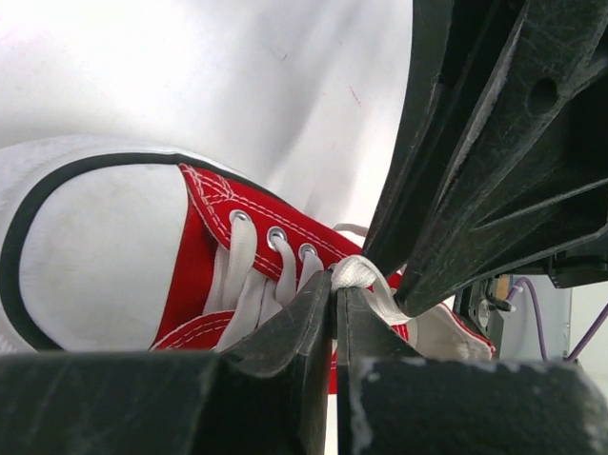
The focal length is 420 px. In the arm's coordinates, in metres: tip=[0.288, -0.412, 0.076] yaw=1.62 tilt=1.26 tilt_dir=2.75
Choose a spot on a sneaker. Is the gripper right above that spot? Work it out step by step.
Sneaker: at (122, 249)
Spot straight below the gripper: (338, 279)
Gap right in the picture: about -0.067 m
Gap up in the picture: about 0.006 m
Picture right, in the arm's axes = (cos(yaw), sin(yaw)) = (cos(1.62), sin(1.62)) = (-0.049, 0.999)
Picture up, in the arm's axes = (-sin(yaw), cos(yaw)) = (-0.999, -0.049)
Move = gap right * picture right + gap up * picture up = -0.067 * (-0.049, 0.999) + 0.006 * (-0.999, -0.049) = (-0.003, -0.067) m
Target = tip + move = (0.288, -0.412) + (-0.003, -0.067) = (0.285, -0.479) m
Length of the move = sqrt((-0.003)^2 + (-0.067)^2) = 0.067 m
Lined up (within 0.02 m)? 0.067 >= 0.02, so no
